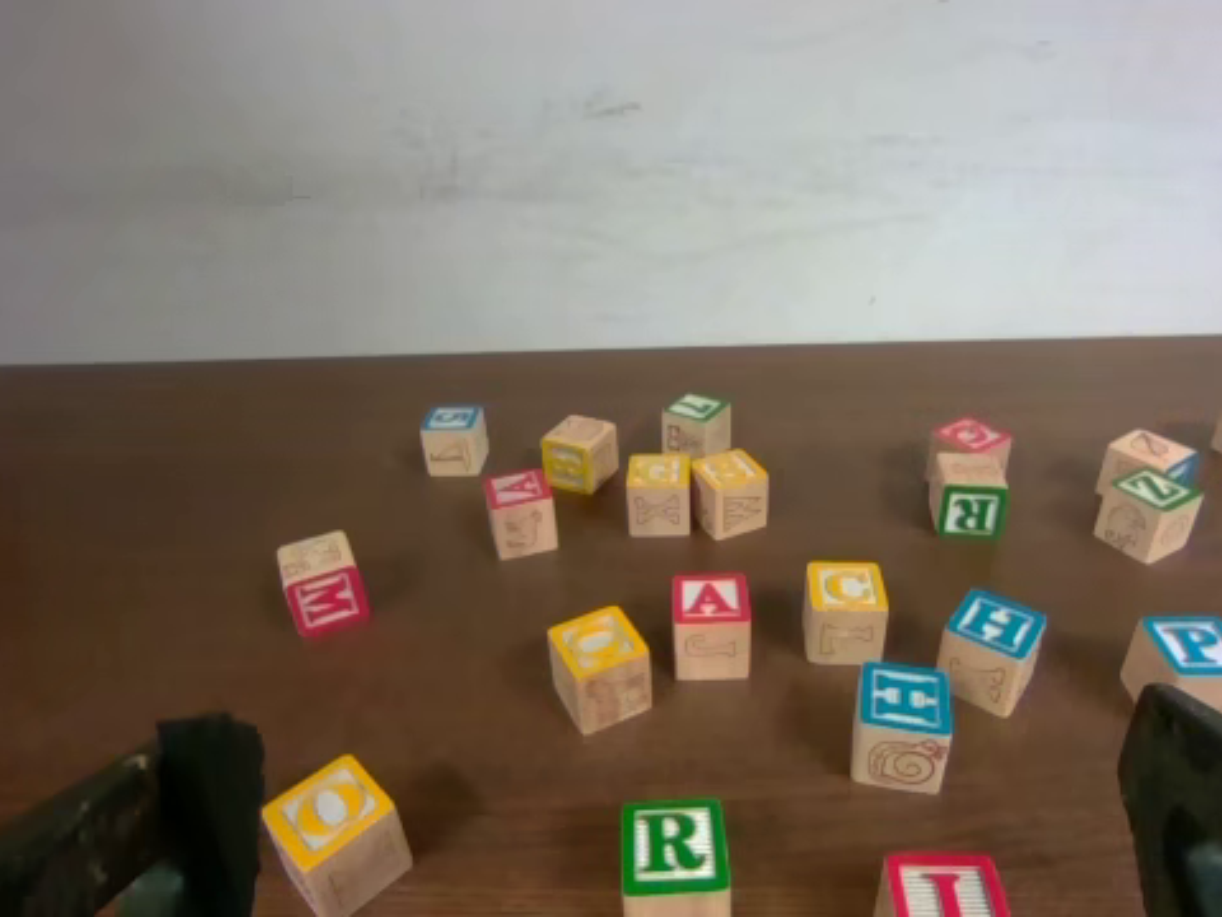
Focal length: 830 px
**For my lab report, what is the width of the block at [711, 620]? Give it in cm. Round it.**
3

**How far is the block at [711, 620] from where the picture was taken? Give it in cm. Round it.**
32

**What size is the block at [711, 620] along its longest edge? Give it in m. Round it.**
0.04

